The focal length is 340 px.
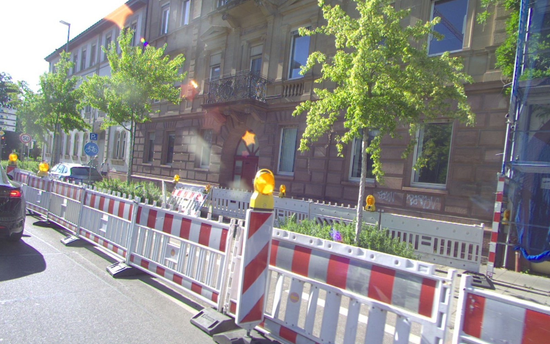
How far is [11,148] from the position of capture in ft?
240

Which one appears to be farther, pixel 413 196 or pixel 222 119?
pixel 222 119

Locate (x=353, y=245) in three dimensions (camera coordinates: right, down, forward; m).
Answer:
(1.57, 1.42, 6.70)

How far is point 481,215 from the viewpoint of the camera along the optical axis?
27.5 ft

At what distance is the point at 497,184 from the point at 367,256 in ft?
14.6

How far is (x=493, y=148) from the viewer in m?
8.44

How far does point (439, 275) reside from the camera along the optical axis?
690 centimetres

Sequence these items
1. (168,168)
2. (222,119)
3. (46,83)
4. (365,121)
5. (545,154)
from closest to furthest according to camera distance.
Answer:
(365,121) < (545,154) < (222,119) < (168,168) < (46,83)

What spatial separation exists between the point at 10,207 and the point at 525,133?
11.2 metres

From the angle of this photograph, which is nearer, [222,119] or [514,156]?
[514,156]

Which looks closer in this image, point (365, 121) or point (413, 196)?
point (365, 121)

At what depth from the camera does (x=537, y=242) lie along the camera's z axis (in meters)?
7.87

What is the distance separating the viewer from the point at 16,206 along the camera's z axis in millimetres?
6273

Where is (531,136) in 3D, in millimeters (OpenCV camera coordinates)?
(6044, -805, 7994)

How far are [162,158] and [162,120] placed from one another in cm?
215

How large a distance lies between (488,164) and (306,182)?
5.70 meters

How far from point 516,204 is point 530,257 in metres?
1.94

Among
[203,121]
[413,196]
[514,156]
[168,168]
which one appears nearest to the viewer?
[514,156]

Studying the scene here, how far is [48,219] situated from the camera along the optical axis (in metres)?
7.90

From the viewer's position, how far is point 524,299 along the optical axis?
5722 mm

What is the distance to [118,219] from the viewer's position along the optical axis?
18.0 feet

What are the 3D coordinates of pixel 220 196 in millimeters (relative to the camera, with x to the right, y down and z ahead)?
(-1932, 849, 12095)

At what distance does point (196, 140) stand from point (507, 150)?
13.3m
